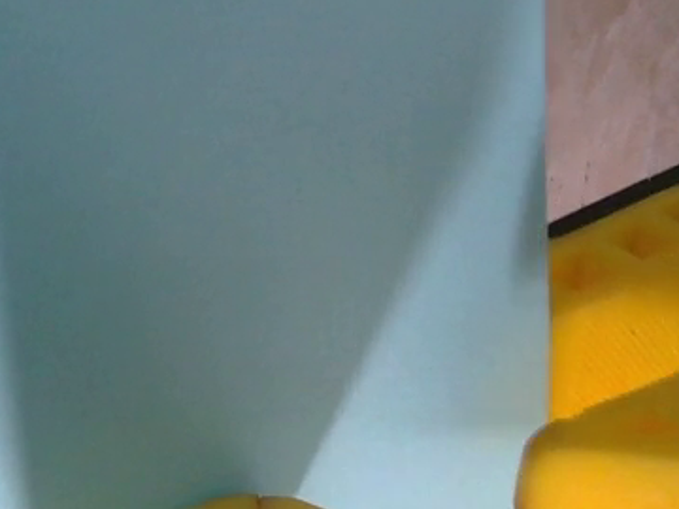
<question>What is the depth value of the surface at (176, 306)? (in inches) Tell me briefly.</question>
<answer>Maybe 3.6in.</answer>
<question>Of the surface at (278, 408) and the surface at (651, 327), which one is farther from the camera? Answer in a sentence.</question>
<answer>It's the surface at (651, 327).</answer>
<question>Could you estimate how far the surface at (647, 40) is from the camera? (in inches) Answer in a sentence.</question>
<answer>The surface at (647, 40) sits about 12.5in away.</answer>
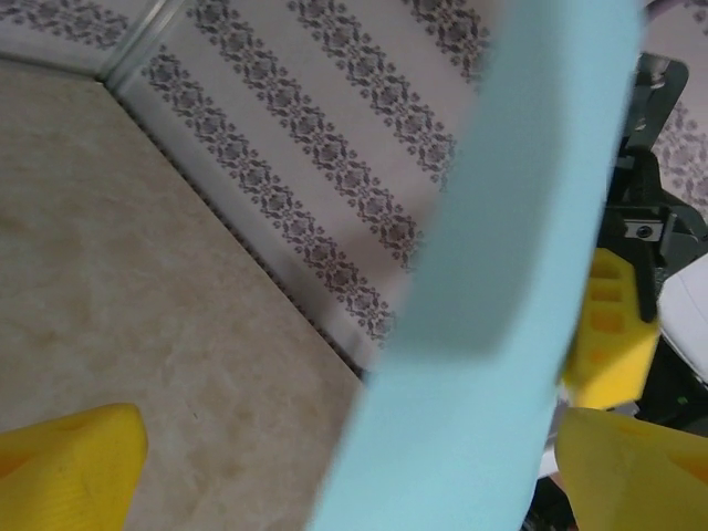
<question>What is the depth value of the surface at (353, 360)? (in inches) Tell me briefly.</question>
<answer>Maybe 32.8in.</answer>
<question>Of the surface at (613, 239) and the surface at (43, 177), which one is farther from the camera? Answer in a sentence.</question>
<answer>It's the surface at (43, 177).</answer>
<question>Could you estimate how far the surface at (129, 493) is from the camera? (in inches) Answer in a sentence.</question>
<answer>The surface at (129, 493) sits about 3.6in away.</answer>
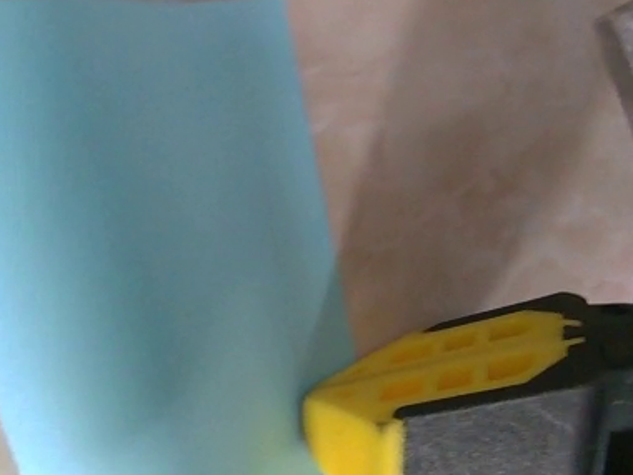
<question>What is the depth value of the surface at (34, 345)? (in inches) Tell me briefly.</question>
<answer>Maybe 4.8in.</answer>
<question>Of the surface at (548, 15) and the surface at (320, 275), which one is farther from the camera? Answer in a sentence.</question>
<answer>It's the surface at (548, 15).</answer>
<question>Could you estimate how far the surface at (290, 65) is from the camera? (in inches) Answer in a sentence.</question>
<answer>The surface at (290, 65) sits about 6.1in away.</answer>
